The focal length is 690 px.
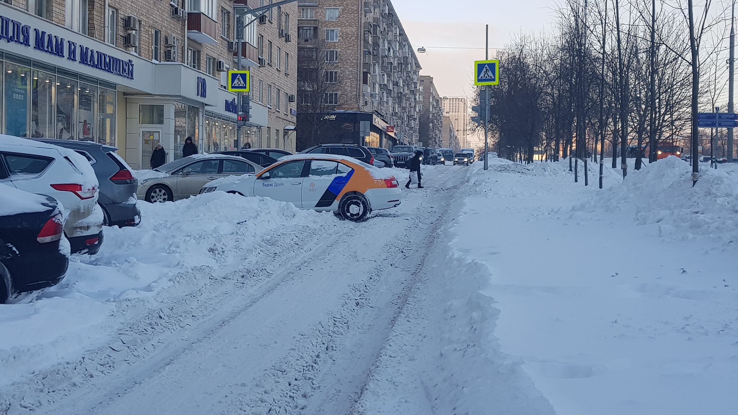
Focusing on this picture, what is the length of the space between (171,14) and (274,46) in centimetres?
1694

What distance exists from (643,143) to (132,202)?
37617 mm

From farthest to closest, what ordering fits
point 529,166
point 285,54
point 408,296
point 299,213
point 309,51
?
point 309,51
point 285,54
point 529,166
point 299,213
point 408,296

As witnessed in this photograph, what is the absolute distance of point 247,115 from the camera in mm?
26203

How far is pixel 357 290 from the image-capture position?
775 centimetres

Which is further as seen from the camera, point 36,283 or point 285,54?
point 285,54

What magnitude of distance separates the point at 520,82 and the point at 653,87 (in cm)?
2652

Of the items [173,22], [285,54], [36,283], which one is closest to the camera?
[36,283]

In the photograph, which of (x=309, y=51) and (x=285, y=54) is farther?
(x=309, y=51)

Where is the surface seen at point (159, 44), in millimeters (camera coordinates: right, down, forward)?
(-9187, -7121, 30047)

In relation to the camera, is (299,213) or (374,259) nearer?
(374,259)

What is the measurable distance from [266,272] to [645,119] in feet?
66.5

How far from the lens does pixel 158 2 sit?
2947 cm

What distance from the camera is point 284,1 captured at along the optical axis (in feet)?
76.4

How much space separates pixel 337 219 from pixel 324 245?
11.1ft

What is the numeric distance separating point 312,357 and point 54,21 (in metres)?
20.7

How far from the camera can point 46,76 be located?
21719 mm

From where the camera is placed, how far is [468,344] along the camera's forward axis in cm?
508

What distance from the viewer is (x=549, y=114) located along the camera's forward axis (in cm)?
4259

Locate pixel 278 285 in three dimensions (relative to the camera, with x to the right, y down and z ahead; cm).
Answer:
(-106, 91, 800)

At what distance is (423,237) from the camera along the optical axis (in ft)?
39.4

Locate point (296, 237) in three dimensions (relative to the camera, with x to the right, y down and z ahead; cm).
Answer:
(-121, 50, 1151)

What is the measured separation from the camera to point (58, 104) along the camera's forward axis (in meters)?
22.6
